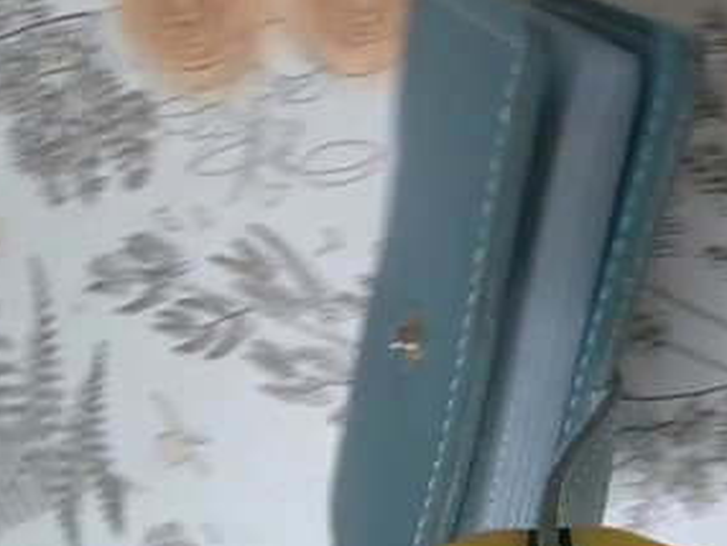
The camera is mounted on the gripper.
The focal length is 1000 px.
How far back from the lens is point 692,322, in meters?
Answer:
0.165
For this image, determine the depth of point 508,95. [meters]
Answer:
0.108
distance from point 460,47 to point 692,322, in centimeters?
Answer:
6.8
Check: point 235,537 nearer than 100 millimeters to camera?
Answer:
No
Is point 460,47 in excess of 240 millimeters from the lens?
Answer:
No
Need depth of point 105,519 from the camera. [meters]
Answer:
0.266
